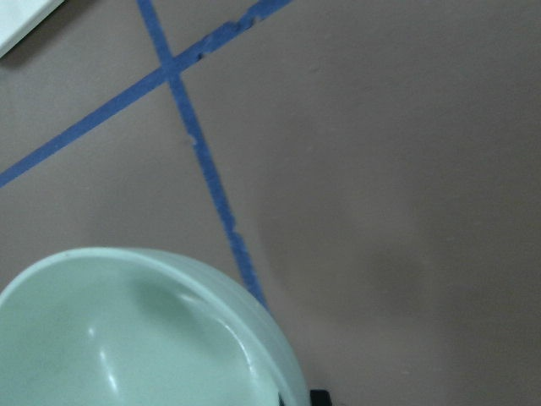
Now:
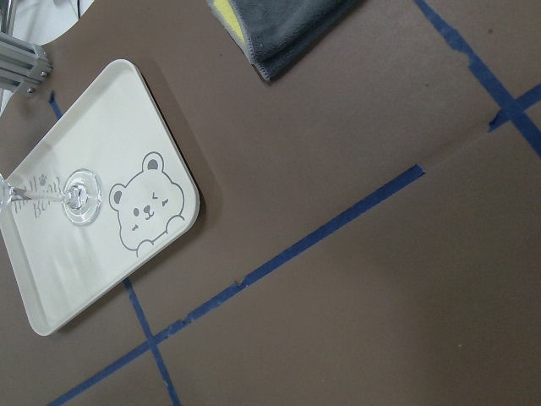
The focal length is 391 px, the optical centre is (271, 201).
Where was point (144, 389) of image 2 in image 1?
[152, 149]
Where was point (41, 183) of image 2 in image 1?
out of view
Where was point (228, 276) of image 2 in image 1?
out of view
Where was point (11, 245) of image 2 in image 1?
out of view
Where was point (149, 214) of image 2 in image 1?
out of view
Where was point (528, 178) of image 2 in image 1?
out of view
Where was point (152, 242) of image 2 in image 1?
out of view
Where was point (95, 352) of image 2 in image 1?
[65, 92]
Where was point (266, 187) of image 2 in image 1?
out of view
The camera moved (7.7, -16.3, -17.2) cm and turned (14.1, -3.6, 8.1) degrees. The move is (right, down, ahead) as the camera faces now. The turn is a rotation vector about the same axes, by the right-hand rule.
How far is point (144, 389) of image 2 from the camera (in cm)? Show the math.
Same point in image 1: (152, 149)
Lens distortion: small
Corrected for the turn = (152, 149) rotated by (-14.1, 3.6, -8.1) degrees = (179, 261)
Parallax in y = 261 - 389 = -128 px
Pixels from centre = 261 - 201 = 60 px
Depth = (focal length * move down - pixels from centre * move ahead) / parallax = (391 * (-16.3) - 60 * (-17.2)) / (-128) = (-6373.3 - (-1032)) / (-128) = -5341.3 / (-128) = 41.7 cm
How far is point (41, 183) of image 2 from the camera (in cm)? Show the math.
Same point in image 1: out of view, so can't triangulate
Depth by eye ≈ 51.7 cm
